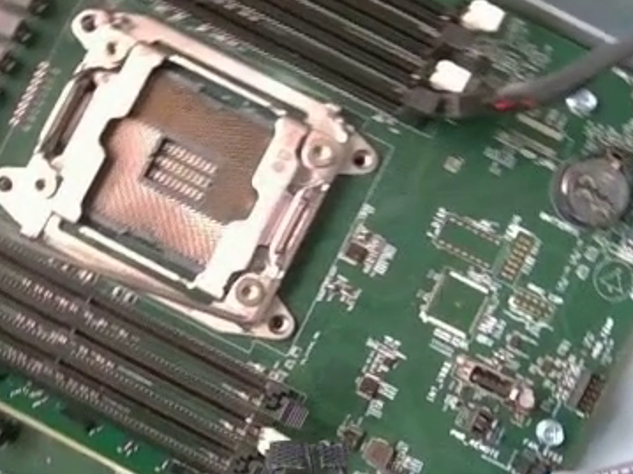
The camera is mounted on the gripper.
Find the distance between the open processor socket at pixel column 177, row 170 and the camera. The depth is 21.0 cm.
Where along the depth axis is the motherboard at pixel column 492, row 251, counting from the camera? I'd estimate 21.5 cm.
Give me the depth of the point at column 586, row 295. That's 21.5 cm.
Estimate how far from the lens the point at column 200, row 182 is. 21.0 cm from the camera.
Checking: how far is the point at column 85, row 108 from my camera right now? Maybe 20.8 cm.
Estimate how far from the lens the point at column 358, row 326 is. Looks like 21.2 cm.
Camera distance of the point at column 559, row 59? The depth is 21.9 cm.
